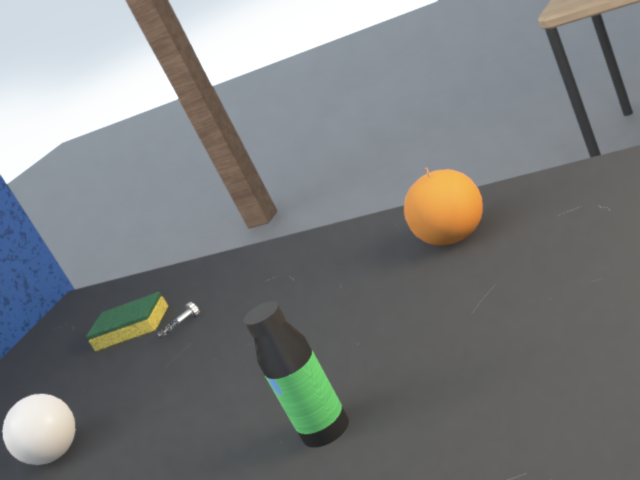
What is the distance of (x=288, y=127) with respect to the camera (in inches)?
165.67

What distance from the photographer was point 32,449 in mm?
847

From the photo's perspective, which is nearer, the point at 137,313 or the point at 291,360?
the point at 291,360

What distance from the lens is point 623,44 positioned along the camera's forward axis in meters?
3.15

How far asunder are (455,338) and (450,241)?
161 millimetres

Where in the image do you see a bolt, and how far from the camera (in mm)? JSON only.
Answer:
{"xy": [180, 319], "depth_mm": 1028}

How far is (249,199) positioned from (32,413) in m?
2.29

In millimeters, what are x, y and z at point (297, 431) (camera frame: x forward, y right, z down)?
(709, -18, 156)

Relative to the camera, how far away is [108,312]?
3.662ft

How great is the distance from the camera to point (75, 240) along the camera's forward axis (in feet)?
13.52

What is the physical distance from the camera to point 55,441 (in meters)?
0.85

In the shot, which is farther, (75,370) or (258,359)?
(75,370)

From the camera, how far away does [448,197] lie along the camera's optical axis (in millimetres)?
870

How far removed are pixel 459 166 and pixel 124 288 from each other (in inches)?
69.47

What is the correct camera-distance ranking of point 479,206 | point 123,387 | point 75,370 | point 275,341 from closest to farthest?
point 275,341 < point 479,206 < point 123,387 < point 75,370

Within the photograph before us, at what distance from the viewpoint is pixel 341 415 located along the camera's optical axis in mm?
707

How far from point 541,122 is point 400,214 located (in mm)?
1938

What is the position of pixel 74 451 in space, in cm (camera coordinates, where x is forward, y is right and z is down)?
(88.2, -24.8, 21.4)

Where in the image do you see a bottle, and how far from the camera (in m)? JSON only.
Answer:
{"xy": [296, 376], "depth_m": 0.677}
